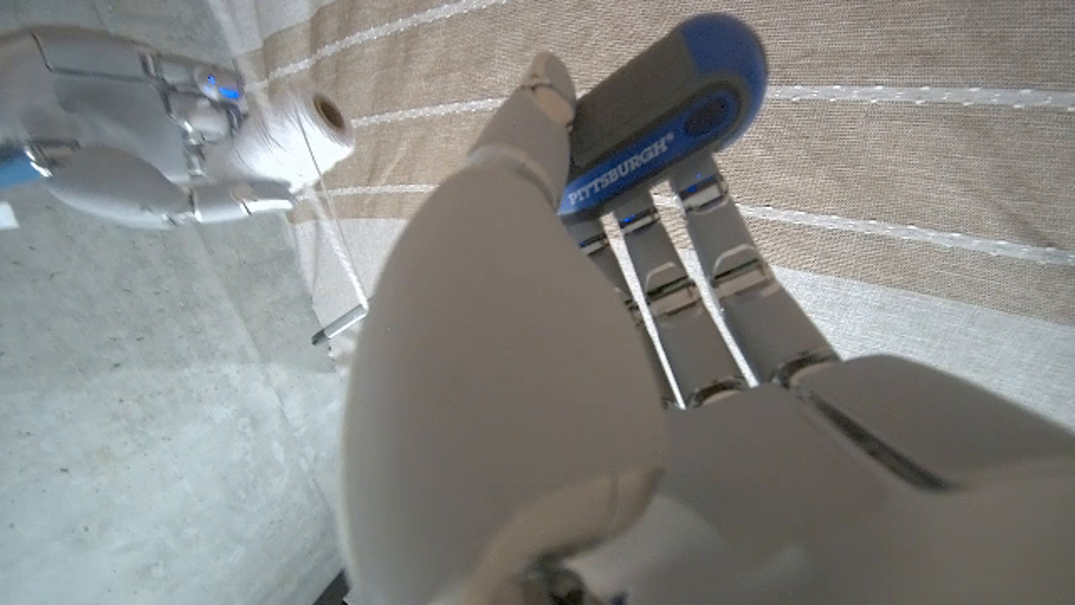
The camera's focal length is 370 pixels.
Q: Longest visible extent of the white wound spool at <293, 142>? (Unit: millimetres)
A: 80 mm
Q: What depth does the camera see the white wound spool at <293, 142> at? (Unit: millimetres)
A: 260 mm
